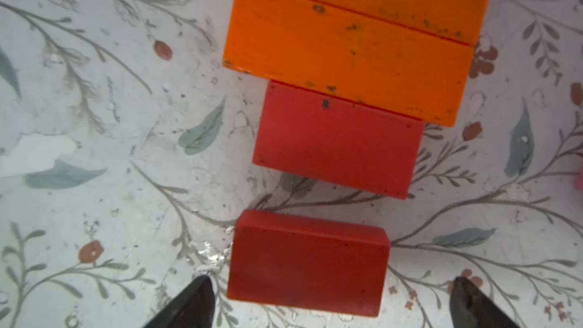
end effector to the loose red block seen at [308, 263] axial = 0.013 meters
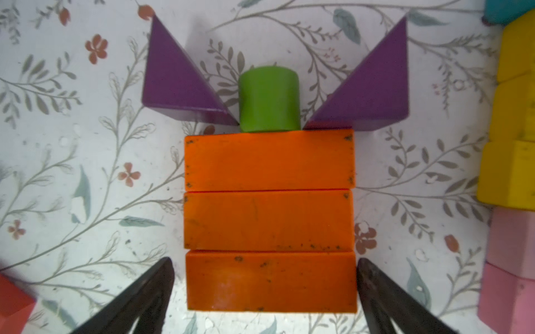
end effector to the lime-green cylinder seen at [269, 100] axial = 0.036 meters
